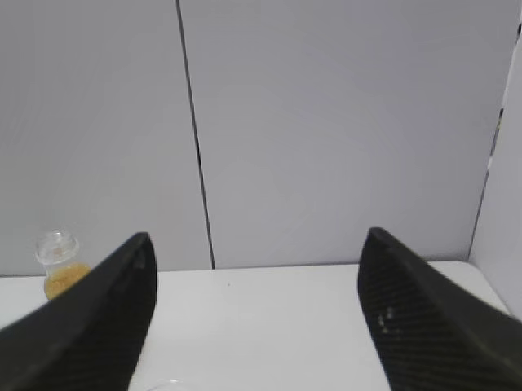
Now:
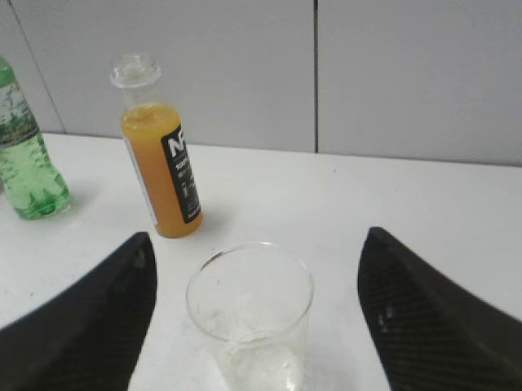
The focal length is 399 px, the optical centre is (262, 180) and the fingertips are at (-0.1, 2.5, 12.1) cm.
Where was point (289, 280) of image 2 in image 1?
out of view
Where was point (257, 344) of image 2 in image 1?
out of view
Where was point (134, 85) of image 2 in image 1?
[56, 261]
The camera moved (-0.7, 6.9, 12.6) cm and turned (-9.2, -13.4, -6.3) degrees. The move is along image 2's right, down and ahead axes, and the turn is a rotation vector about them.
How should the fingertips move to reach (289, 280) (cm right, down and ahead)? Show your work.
Same point in image 1: out of view, so can't triangulate
Estimated depth: about 26.2 cm
Right of the camera = (x - centre x) * depth / focal length = (289 - 262) * 26.2 / 399 = 1.8 cm
Down from the camera = (y - centre y) * depth / focal length = (280 - 180) * 26.2 / 399 = 6.6 cm
From the fingertips = (right, down, depth) - fingertips = (1.8, 6.6, 26.2) - (-0.1, 2.5, 12.1) = (1.9, 4.1, 14.1) cm
Between the fingers? no
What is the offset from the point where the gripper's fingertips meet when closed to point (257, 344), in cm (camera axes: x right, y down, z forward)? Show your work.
Same point in image 1: out of view, so can't triangulate
Estimated depth: about 20.0 cm
Right of the camera = (x - centre x) * depth / focal length = (257 - 262) * 20.0 / 399 = -0.3 cm
Down from the camera = (y - centre y) * depth / focal length = (344 - 180) * 20.0 / 399 = 8.2 cm
From the fingertips = (right, down, depth) - fingertips = (-0.3, 8.2, 20.0) - (-0.1, 2.5, 12.1) = (-0.2, 5.7, 7.9) cm
Between the fingers? no
